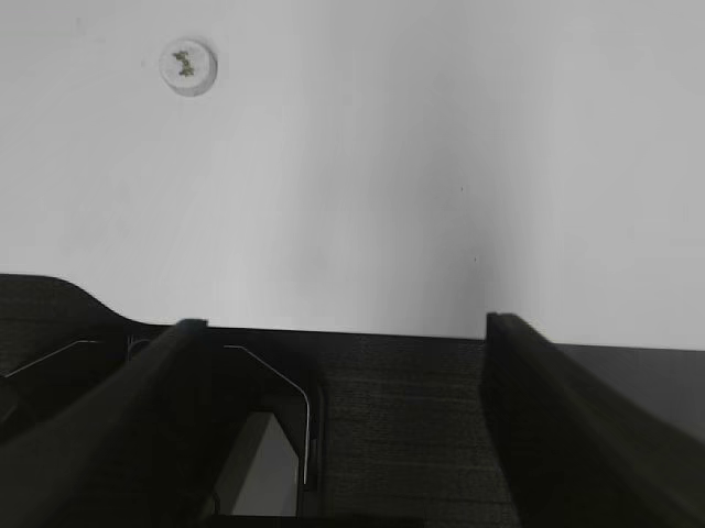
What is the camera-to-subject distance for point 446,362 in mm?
1065

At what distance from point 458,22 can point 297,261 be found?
17.1 cm

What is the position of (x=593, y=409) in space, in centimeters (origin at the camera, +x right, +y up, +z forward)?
(3.5, -2.5, 8.1)

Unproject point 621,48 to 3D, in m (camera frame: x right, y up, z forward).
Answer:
(0.158, 0.116, 0.324)

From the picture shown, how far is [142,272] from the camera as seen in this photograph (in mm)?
314

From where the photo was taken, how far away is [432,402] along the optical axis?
106.3 centimetres

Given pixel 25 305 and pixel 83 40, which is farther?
pixel 25 305

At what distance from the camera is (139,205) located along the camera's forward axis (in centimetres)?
31.5

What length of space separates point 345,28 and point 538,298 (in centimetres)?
19.6

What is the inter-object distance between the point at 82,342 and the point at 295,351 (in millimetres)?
413

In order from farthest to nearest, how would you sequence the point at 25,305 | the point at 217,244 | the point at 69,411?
1. the point at 25,305
2. the point at 217,244
3. the point at 69,411

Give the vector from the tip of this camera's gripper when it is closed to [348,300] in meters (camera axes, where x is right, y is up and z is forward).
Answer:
(-0.003, -0.008, 0.196)

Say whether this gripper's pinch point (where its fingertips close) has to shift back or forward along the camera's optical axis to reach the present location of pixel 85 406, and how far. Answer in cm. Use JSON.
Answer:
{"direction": "back", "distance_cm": 3.8}

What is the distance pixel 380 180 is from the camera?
1.046 feet

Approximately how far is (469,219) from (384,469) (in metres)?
0.870

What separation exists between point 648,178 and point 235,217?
244 mm

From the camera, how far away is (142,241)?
315 mm

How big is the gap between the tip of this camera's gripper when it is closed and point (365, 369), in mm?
965

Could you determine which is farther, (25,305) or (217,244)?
(25,305)

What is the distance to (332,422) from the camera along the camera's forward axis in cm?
105.5

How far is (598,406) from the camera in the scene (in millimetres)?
82

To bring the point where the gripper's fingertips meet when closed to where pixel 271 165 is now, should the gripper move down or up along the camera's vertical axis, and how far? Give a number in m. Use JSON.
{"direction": "up", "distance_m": 0.072}

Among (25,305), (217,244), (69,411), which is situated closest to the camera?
(69,411)

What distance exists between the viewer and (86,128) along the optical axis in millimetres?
316

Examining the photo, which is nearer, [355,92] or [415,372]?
[355,92]

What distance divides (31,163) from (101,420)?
0.948 ft

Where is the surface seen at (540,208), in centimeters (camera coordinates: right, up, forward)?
(10.9, 2.1, 32.0)
